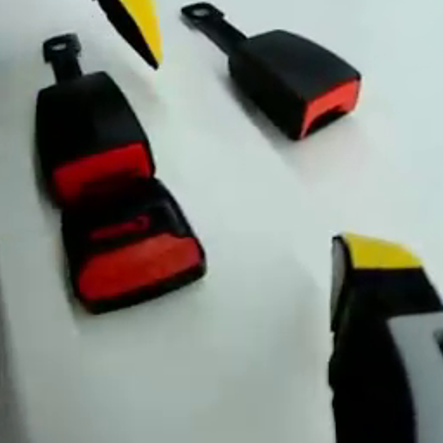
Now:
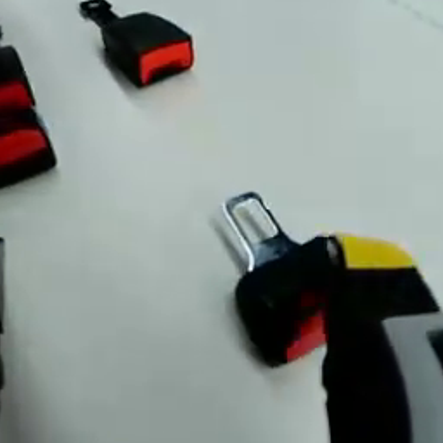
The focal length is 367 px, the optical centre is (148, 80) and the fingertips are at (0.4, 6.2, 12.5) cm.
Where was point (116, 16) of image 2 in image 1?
[240, 33]
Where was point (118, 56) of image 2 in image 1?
[262, 96]
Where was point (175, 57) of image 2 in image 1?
[341, 100]
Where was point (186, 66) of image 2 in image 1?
[349, 108]
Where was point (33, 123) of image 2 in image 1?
[172, 217]
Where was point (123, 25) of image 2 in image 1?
[260, 50]
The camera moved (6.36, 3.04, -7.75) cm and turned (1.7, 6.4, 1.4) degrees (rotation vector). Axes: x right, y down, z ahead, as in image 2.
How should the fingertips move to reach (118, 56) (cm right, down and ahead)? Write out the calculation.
Match in image 1: (262, 96)
Lens distortion: small
With the camera's turn undone = (262, 96) rotated by (-1.7, -6.4, -1.4) degrees = (219, 104)
Shift in x = 219 - 118 = 101 px
Pixels from centre = 219 - 148 = 71 px
Depth = (focal length * move right - pixels from centre * move ahead) / shift = (367 * 6.36 - 71 * (-7.75)) / 101 = (2334.12 - (-550.25)) / 101 = 2884.37 / 101 = 28.6 cm
Right of the camera = (x - centre x) * depth / focal length = (118 - 148) * 28.6 / 367 = -2.3 cm
Down from the camera = (y - centre y) * depth / focal length = (56 - 80) * 28.6 / 367 = -1.9 cm
From the fingertips = (right, down, depth) - fingertips = (-2.3, -1.9, 28.6) - (0.4, 6.2, 12.5) = (-2.7, -8.1, 16.1) cm
Between the fingers? no
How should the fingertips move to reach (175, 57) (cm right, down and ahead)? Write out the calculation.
Match in image 1: (341, 100)
Lens distortion: too large to triangulate
Estimated depth ≈ 26.6 cm
Right of the camera = (x - centre x) * depth / focal length = (175 - 148) * 26.6 / 367 = 2.0 cm
Down from the camera = (y - centre y) * depth / focal length = (57 - 80) * 26.6 / 367 = -1.7 cm
From the fingertips = (right, down, depth) - fingertips = (2.0, -1.7, 26.6) - (0.4, 6.2, 12.5) = (1.6, -7.9, 14.1) cm
Between the fingers? no
